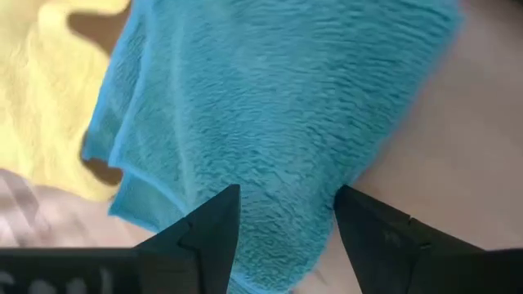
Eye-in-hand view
In the wrist view, how should the gripper be shifted to sit in line with the cloth at pixel 273,82?
a: 0.006 meters left / 0.042 meters down
b: 0.006 meters left / 0.042 meters up
-> b
How much do the fingers need to go left or right to get in line with the yellow towel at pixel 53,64?
a: 0.173 meters right
b: 0.173 meters left
-> b
What's the approach distance from the fingertips to the cloth at pixel 273,82?
-> 0.015 meters
Where along the depth axis is the yellow towel, counting from the camera?
a: 0.756 meters
b: 0.314 meters
c: 0.487 meters
d: 0.203 meters
-> d
Homework: in the wrist camera image, how far above or below the gripper axis is the yellow towel?
a: 0.045 meters up
b: 0.045 meters down
-> a
